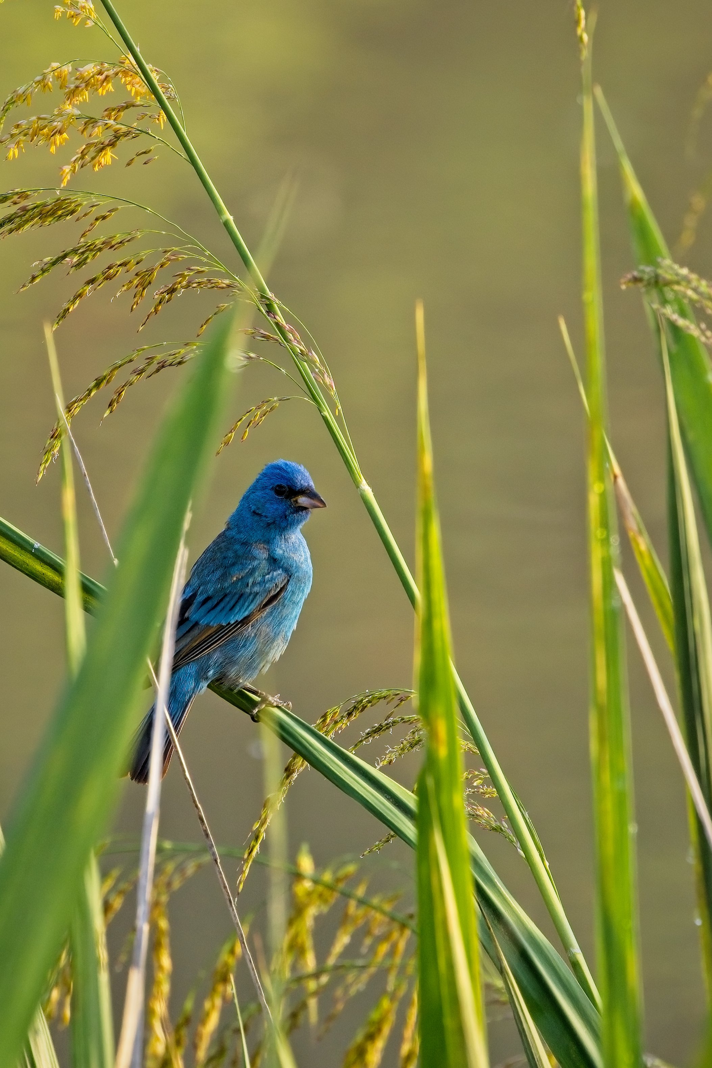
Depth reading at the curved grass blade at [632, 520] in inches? 20.2
